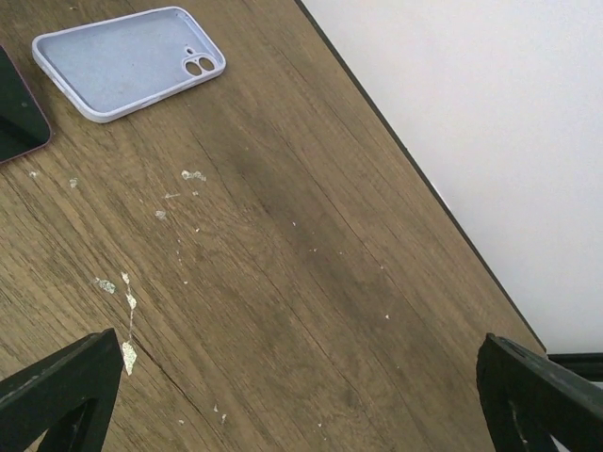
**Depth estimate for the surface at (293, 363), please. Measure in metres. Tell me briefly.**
Relative to the camera, the surface at (293, 363) sits at a depth of 0.312 metres.

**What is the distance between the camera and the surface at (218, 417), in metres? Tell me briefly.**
The camera sees the surface at (218, 417) at a depth of 0.265 metres.

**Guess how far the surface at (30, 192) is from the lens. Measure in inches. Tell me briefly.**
The camera is separated from the surface at (30, 192) by 9.6 inches.

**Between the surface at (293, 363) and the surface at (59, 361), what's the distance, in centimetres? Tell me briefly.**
The straight-line distance between the surface at (293, 363) and the surface at (59, 361) is 25.8 centimetres.

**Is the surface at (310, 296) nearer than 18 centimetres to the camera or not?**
no

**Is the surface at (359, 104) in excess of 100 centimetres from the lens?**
no

